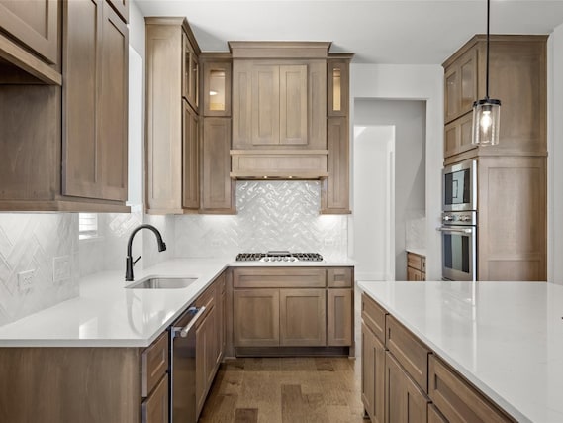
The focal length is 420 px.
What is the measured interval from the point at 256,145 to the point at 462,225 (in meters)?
2.10

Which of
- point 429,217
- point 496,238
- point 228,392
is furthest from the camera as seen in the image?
point 429,217

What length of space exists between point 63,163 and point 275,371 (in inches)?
107

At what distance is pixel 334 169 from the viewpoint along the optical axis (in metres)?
4.16

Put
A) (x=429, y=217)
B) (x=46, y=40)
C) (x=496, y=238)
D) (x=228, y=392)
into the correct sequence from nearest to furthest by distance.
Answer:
(x=46, y=40), (x=228, y=392), (x=496, y=238), (x=429, y=217)

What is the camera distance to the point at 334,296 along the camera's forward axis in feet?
12.5

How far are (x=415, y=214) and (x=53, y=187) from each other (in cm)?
567

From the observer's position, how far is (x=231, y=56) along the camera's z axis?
408cm

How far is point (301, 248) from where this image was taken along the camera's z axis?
14.5 ft

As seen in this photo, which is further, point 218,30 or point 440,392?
point 218,30

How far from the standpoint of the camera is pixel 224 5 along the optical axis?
10.4ft

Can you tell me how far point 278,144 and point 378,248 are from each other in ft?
15.8

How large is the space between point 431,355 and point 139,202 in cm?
248

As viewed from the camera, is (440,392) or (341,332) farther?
(341,332)

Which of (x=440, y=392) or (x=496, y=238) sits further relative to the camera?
(x=496, y=238)

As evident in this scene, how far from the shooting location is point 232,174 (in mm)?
3952

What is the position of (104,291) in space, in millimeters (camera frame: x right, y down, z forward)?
(-982, 444, 2308)

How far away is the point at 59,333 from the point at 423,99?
13.7ft

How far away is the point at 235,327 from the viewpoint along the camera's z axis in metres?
3.80

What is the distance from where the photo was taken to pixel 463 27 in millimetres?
3591

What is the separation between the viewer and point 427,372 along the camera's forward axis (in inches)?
62.3

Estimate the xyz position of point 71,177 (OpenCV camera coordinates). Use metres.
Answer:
(-0.74, -0.12, 1.46)

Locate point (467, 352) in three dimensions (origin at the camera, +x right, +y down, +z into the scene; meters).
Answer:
(0.58, 0.44, 1.32)
